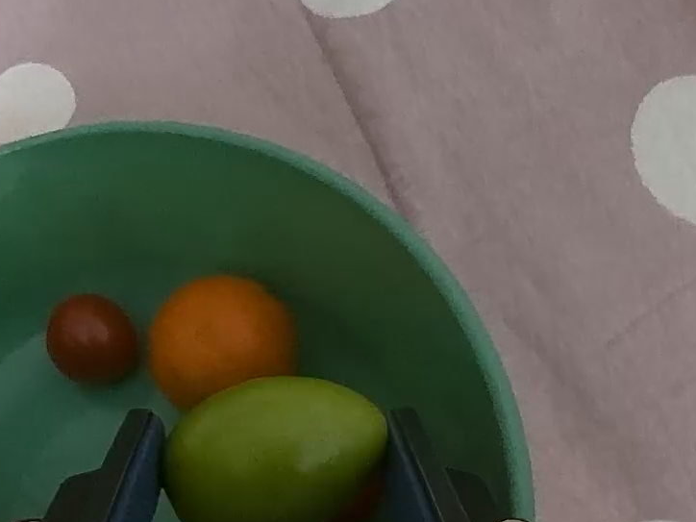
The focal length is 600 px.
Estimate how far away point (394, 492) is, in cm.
10.3
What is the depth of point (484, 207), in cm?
24.3
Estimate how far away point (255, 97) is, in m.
0.286
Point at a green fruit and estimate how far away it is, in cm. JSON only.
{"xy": [264, 459], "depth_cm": 10.3}
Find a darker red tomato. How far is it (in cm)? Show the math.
Location: (93, 341)
Edges: (92, 294), (92, 383)
Size in pixels = 383 - 294 = 89 px
True size ≈ 3.0 cm
Distance from the camera = focal length * true size / size in pixels = 600 * 3.0 / 89 = 20.2 cm
